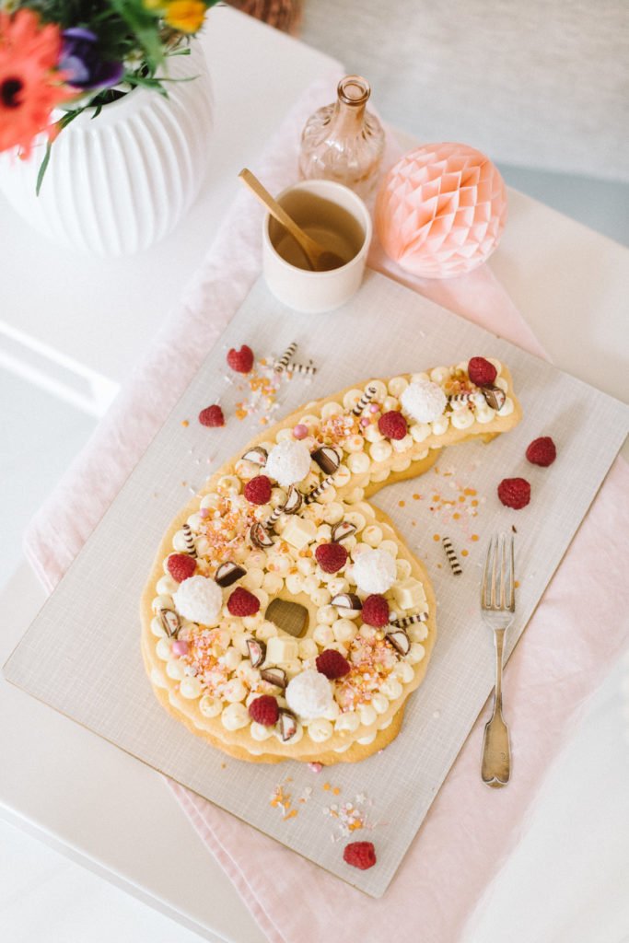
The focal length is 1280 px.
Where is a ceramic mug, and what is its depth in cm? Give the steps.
Position in the image: (331, 232)
Edges: (301, 311), (332, 182)
Size in the image = sqrt((332 - 301)**2 + (311 - 182)**2) = 133 px
Actual size ~ 9.3 cm
Distance from the camera = focal length * actual size / size in the image = 1280 * 9.3 / 133 = 89.5 cm
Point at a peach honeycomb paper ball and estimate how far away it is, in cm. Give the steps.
Position in the image: (441, 210)
Edges: (404, 268), (478, 151)
Size in the image = sqrt((478 - 404)**2 + (268 - 151)**2) = 138 px
Actual size ~ 9.4 cm
Distance from the camera = focal length * actual size / size in the image = 1280 * 9.4 / 138 = 87.2 cm
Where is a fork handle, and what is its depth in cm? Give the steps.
Position in the image: (496, 729)
Edges: (495, 787), (500, 629)
Size in the image = sqrt((500 - 495)**2 + (787 - 629)**2) = 158 px
Actual size ~ 10.5 cm
Distance from the camera = focal length * actual size / size in the image = 1280 * 10.5 / 158 = 85.1 cm
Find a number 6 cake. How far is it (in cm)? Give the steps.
Position in the image: (311, 572)
Edges: (212, 744), (478, 356)
Size in the image = sqrt((478 - 212)**2 + (744 - 356)**2) = 470 px
Actual size ~ 31.3 cm
Distance from the camera = focal length * actual size / size in the image = 1280 * 31.3 / 470 = 85.2 cm
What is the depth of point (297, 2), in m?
1.152
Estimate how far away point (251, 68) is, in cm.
99.0
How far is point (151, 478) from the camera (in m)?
0.888
